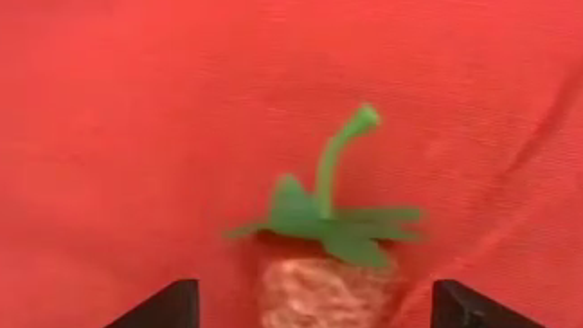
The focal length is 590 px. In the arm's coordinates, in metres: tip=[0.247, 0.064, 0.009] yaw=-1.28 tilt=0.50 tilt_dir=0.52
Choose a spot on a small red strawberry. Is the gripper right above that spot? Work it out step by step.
Small red strawberry: pixel (315, 291)
Going straight down, the gripper lands at: (318, 308)
Gap right in the image ≈ 0.000 m
Gap up in the image ≈ 0.003 m
Image right, in the arm's axes = (cos(yaw), sin(yaw)) = (cos(-1.28), sin(-1.28)) = (0.287, -0.958)
Image up, in the arm's axes = (-sin(yaw), cos(yaw)) = (0.958, 0.287)
Move = gap right × image right + gap up × image up = 0.000 × (0.287, -0.958) + 0.003 × (0.958, 0.287) = (0.003, 0.001) m
Goal = tip + move = (0.247, 0.064) + (0.003, 0.001) = (0.250, 0.065) m
Distance to move = √(0.003² + 0.001²) = 0.003 m
Lined up (within 0.02 m)? 0.003 < 0.02, so yes
